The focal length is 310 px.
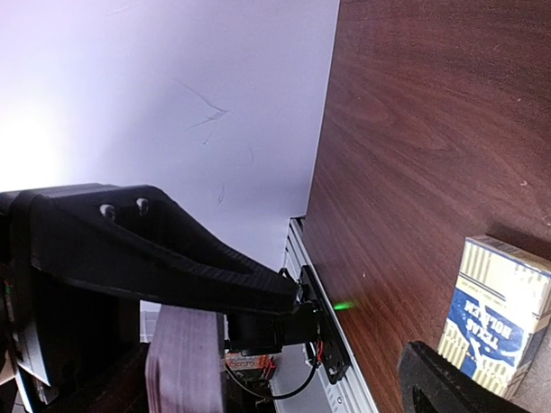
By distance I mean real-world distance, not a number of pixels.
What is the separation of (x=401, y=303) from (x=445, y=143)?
149 millimetres

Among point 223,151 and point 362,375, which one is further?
point 223,151

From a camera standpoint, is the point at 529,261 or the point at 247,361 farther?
the point at 247,361

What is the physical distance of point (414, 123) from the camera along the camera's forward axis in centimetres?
23.8

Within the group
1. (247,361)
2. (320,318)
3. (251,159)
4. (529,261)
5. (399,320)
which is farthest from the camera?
(247,361)

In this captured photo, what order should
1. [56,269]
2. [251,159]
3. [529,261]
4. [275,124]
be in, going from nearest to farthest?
[56,269] < [529,261] < [275,124] < [251,159]

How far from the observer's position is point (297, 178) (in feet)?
1.792

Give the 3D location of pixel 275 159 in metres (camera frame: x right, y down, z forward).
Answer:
(0.000, -0.081, 0.518)

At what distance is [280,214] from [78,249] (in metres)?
0.519

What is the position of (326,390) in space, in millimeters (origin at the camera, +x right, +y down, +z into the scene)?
(80, 287, 413)

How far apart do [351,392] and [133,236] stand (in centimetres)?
37.8

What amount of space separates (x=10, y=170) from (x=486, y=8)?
70.5cm

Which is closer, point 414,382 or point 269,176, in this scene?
point 414,382

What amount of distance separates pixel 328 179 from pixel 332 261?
0.374 feet

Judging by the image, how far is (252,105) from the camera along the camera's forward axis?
0.460 m

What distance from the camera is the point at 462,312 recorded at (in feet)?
0.534

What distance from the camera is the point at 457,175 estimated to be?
19.3cm

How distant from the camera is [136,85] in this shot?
1.350 feet

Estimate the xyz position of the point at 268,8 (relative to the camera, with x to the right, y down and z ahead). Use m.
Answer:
(-0.011, -0.288, 0.382)

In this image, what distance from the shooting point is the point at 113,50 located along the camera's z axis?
0.374 metres

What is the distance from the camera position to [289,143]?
50.4 cm

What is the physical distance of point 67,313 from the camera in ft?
0.273

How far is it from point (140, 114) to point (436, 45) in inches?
16.49
